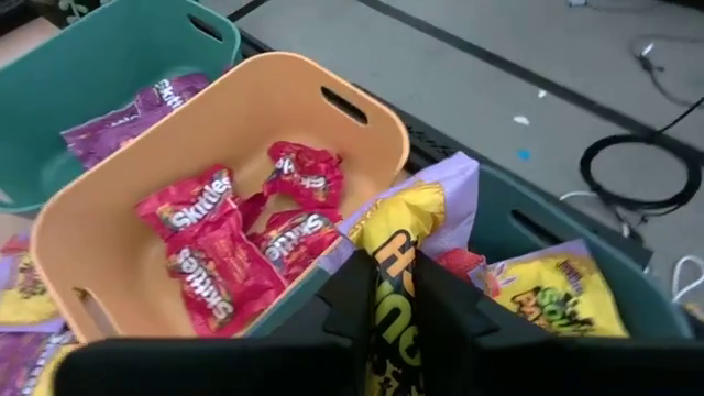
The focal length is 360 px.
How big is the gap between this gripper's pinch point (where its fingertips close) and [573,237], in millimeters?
130

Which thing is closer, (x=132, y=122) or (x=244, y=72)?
(x=244, y=72)

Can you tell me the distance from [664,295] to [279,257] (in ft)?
0.690

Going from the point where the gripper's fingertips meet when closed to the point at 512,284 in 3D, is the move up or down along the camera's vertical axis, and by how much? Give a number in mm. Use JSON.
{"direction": "down", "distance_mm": 30}

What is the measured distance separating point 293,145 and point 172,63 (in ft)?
0.577

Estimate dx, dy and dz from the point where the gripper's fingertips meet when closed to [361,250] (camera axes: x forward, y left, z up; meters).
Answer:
(-0.007, 0.008, 0.004)

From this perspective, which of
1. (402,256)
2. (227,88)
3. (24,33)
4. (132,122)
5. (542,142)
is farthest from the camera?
(542,142)

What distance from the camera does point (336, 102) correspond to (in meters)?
0.261

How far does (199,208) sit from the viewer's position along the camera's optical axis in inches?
10.17

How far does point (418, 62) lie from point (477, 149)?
1.733 feet

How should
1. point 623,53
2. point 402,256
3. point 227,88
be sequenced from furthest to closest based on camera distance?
point 623,53, point 227,88, point 402,256

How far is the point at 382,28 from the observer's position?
1744 millimetres

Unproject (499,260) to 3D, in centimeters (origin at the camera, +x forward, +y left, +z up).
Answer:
(22.9, -9.4, -3.9)

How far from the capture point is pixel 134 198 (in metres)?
0.245

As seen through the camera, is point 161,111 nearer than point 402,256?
No

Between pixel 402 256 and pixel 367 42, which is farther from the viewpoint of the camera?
pixel 367 42

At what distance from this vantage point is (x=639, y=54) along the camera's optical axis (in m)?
1.543

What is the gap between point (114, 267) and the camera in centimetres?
24.3

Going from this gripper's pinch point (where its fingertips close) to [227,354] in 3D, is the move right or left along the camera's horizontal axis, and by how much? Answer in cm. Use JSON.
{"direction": "left", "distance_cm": 2.3}

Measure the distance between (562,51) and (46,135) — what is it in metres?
1.858

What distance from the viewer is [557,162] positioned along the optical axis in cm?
130.3

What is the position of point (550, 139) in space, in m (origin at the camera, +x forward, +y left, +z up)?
(1.355, -0.753, 0.233)

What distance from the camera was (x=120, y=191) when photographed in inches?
9.28

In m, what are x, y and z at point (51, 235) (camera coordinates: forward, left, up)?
(0.205, 0.175, -0.021)

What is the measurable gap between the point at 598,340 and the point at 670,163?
1.607 m

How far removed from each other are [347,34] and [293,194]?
167.3 cm

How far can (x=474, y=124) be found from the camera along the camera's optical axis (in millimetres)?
1414
